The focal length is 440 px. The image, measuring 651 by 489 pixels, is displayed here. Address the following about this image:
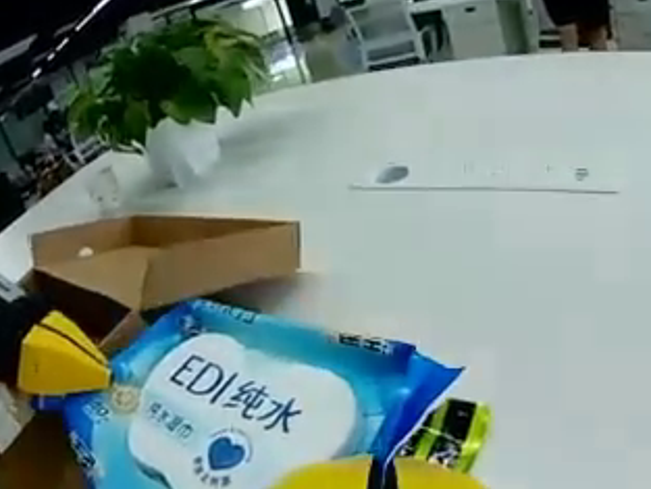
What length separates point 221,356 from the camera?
0.612ft

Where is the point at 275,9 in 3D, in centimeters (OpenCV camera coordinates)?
(-81.5, -343.6, 578.3)

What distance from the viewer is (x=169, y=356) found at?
19.9 centimetres

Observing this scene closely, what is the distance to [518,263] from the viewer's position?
307 millimetres

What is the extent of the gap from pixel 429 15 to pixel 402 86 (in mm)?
2702

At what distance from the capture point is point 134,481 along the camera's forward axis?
0.14m

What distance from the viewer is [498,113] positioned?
0.58 metres

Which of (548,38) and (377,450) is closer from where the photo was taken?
(377,450)

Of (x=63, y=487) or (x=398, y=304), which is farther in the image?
(x=398, y=304)

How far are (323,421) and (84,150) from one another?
5.96 meters

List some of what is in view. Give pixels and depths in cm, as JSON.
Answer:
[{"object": "box", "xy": [161, 259], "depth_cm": 26.0}, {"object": "potted plant", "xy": [165, 90], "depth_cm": 67.2}, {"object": "black-and-green packet", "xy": [446, 435], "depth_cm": 21.4}]

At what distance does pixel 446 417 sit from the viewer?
0.726 ft

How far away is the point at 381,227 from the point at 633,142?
0.992ft

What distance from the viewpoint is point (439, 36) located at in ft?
10.09

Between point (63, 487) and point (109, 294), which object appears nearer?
point (63, 487)

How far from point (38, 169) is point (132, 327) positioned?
623.6 cm

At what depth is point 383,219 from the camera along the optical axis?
0.43m

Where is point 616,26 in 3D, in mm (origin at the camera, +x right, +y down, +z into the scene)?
(1806, -1428, 2098)
